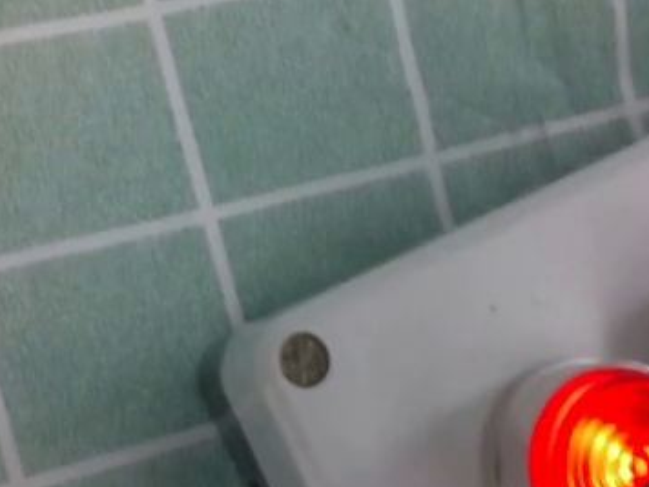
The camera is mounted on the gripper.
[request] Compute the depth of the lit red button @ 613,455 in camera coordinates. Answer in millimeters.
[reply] 139
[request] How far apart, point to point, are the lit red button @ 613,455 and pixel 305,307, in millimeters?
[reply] 44
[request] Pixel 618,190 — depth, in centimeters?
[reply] 16.1
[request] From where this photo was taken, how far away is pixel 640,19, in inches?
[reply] 9.5
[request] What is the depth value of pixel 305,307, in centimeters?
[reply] 14.9
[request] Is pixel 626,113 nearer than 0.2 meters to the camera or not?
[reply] no
